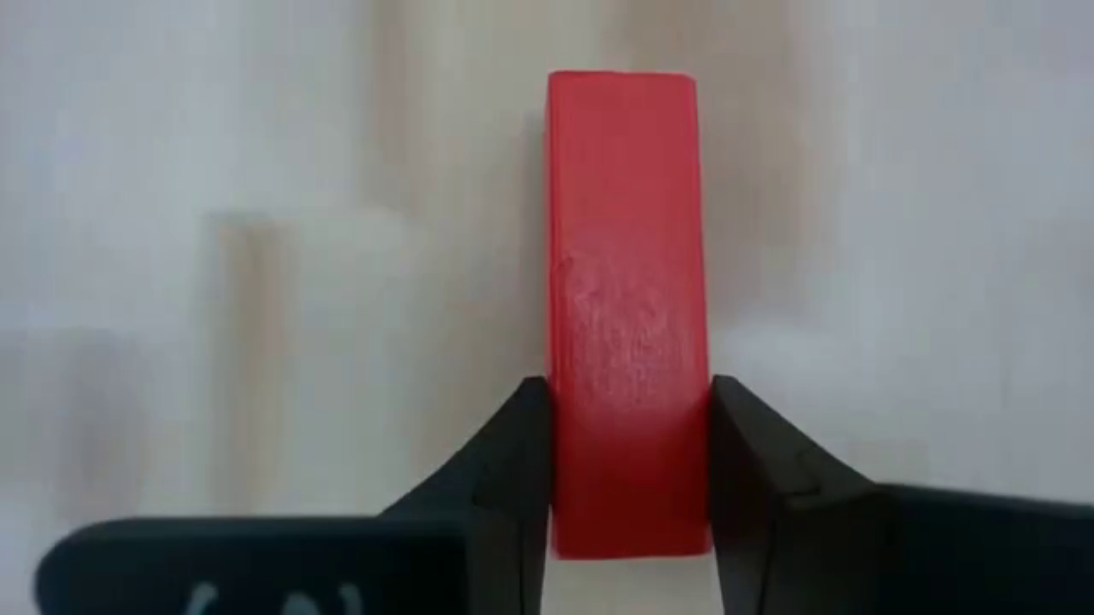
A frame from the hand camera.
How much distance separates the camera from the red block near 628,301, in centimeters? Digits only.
9.8
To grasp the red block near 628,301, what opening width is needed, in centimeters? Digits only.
2.7
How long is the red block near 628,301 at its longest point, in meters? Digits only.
0.086
